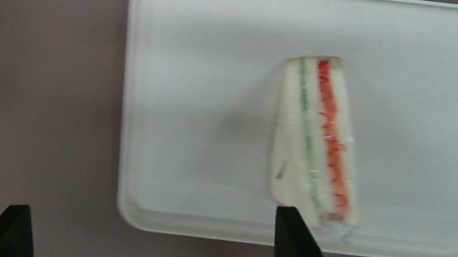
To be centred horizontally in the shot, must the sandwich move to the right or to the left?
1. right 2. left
2
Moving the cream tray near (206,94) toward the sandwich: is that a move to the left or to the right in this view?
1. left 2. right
2
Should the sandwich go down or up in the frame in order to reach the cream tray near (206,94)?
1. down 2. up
2
